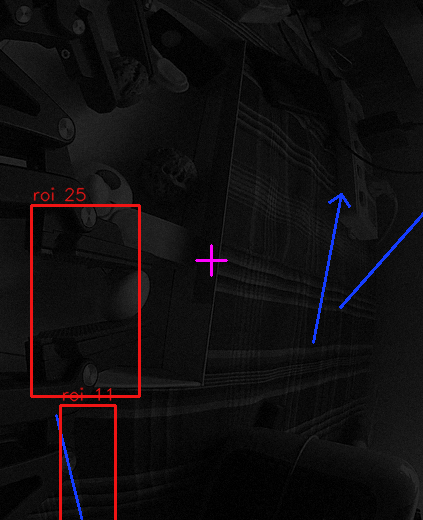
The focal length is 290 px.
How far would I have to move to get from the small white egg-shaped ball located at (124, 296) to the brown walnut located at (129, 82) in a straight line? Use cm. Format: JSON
{"answer_cm": 10.2}

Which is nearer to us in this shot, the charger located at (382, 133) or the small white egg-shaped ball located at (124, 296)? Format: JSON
{"answer": "small white egg-shaped ball"}

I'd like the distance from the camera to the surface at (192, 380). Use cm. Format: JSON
{"answer_cm": 12.3}

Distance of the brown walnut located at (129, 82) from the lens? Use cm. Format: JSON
{"answer_cm": 11.8}

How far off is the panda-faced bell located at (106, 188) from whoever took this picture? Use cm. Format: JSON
{"answer_cm": 11.3}

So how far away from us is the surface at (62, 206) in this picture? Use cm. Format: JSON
{"answer_cm": 7.0}

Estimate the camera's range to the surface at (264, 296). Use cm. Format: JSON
{"answer_cm": 20.8}

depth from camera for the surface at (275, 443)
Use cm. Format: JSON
{"answer_cm": 14.1}

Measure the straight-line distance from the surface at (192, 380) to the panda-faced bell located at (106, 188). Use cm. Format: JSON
{"answer_cm": 9.2}

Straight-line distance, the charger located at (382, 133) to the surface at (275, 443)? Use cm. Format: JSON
{"answer_cm": 38.2}

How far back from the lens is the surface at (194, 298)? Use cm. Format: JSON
{"answer_cm": 13.6}

